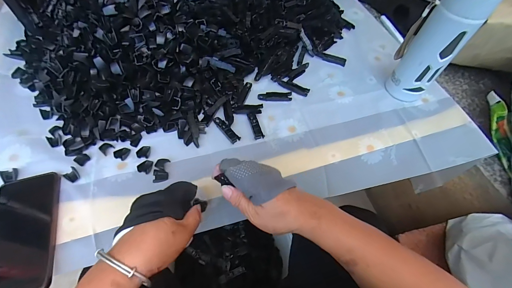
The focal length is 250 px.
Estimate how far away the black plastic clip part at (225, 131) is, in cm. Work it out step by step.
Endpoints: (214, 117), (237, 141)
Actual size ≈ 5.8 cm
Size in the image = √((237 - 214)² + (141 - 117)²) = 33 px
Distance = focal length × actual size / size in the image = 250 × 5.8 / 33 = 43.9 cm
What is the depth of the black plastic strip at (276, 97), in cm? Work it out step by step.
Endpoints: (257, 97), (291, 97)
Actual size ≈ 6.6 cm
Size in the image = 291 - 257 = 34 px
Distance = focal length × actual size / size in the image = 250 × 6.6 / 34 = 48.5 cm
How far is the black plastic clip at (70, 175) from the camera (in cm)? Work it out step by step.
Endpoints: (65, 179), (76, 169)
Actual size ≈ 2.3 cm
Size in the image = √((76 - 65)² + (179 - 169)²) = 15 px
Distance = focal length × actual size / size in the image = 250 × 2.3 / 15 = 38.3 cm
